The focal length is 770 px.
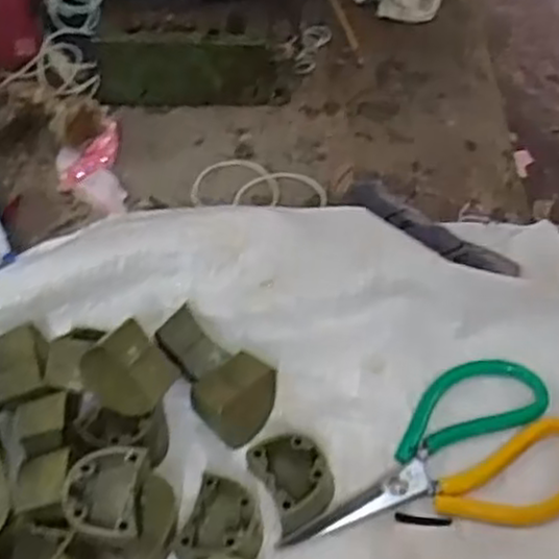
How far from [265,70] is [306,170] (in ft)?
0.347

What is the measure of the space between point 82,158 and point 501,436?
39.4 cm

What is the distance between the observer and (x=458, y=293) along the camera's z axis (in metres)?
0.532

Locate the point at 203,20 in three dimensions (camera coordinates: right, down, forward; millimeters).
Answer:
(-64, -221, 647)

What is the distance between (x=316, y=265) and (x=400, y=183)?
143 mm

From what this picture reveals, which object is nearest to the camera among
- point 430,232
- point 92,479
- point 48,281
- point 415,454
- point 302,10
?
point 92,479

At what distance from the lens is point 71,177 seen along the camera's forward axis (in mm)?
629

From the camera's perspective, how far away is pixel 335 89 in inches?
27.90

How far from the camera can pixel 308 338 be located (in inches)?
20.85

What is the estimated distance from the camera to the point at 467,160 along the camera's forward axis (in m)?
0.648

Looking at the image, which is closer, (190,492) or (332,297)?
(190,492)

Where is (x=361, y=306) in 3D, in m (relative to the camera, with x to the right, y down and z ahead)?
(0.056, 0.017, 0.531)

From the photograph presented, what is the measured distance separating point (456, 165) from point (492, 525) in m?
0.306

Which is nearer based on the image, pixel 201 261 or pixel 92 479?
pixel 92 479

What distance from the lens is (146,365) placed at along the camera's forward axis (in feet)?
1.505

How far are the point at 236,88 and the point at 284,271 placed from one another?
0.738 feet

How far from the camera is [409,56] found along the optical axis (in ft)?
2.409

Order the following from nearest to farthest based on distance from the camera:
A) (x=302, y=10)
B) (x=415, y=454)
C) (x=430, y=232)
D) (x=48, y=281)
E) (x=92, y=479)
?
1. (x=92, y=479)
2. (x=415, y=454)
3. (x=48, y=281)
4. (x=430, y=232)
5. (x=302, y=10)

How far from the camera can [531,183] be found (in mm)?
1580

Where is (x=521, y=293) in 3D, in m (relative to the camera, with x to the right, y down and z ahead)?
(0.169, 0.009, 0.534)

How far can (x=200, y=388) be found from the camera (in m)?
0.482

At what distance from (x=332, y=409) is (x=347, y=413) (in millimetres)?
10

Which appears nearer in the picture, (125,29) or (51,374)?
(51,374)
